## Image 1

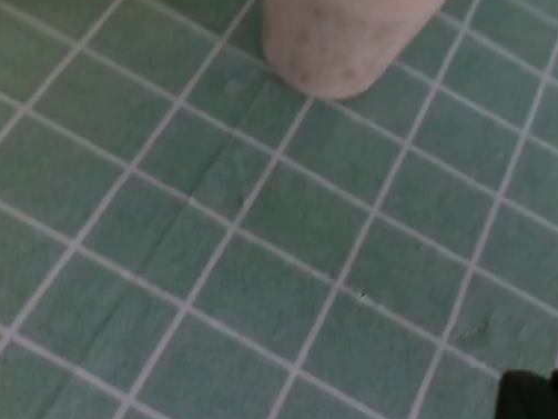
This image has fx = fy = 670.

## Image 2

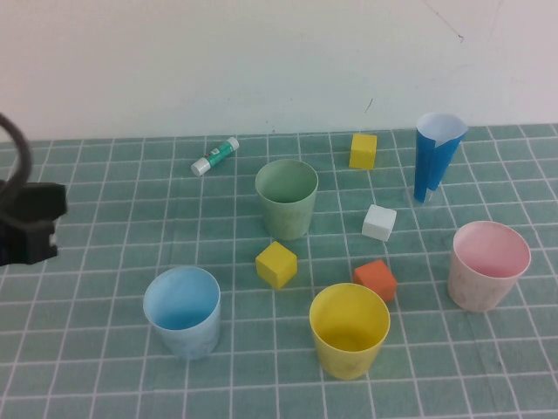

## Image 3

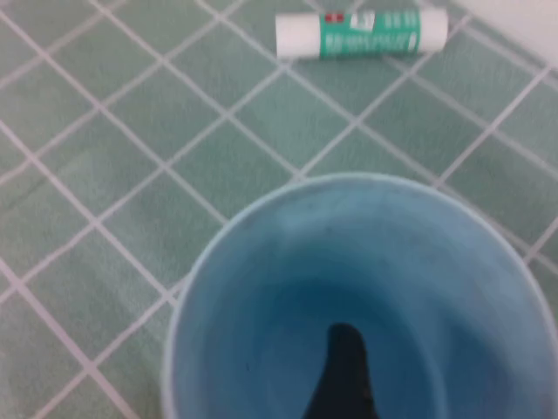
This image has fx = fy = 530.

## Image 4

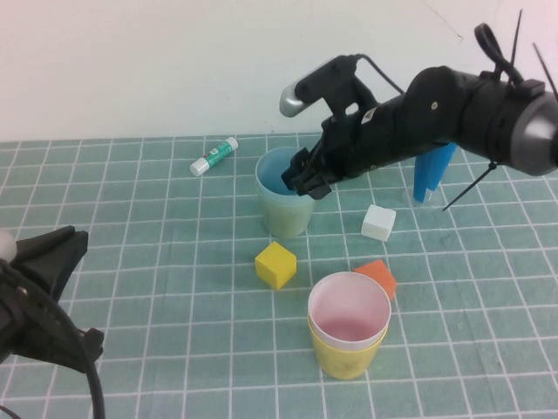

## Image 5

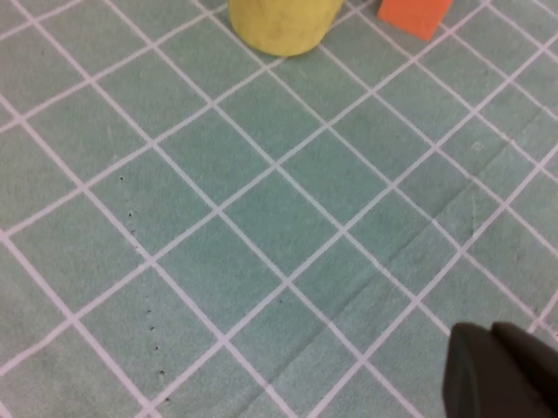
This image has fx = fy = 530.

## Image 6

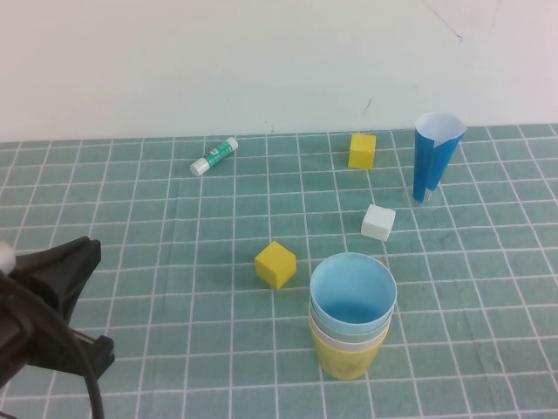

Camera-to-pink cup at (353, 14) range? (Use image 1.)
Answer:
approximately 0.248 metres
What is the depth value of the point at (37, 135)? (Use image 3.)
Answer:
approximately 0.282 metres
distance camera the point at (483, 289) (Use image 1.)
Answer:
approximately 0.292 metres
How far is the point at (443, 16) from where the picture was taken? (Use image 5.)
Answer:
approximately 0.315 metres
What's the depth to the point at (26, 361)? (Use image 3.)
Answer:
approximately 0.233 metres
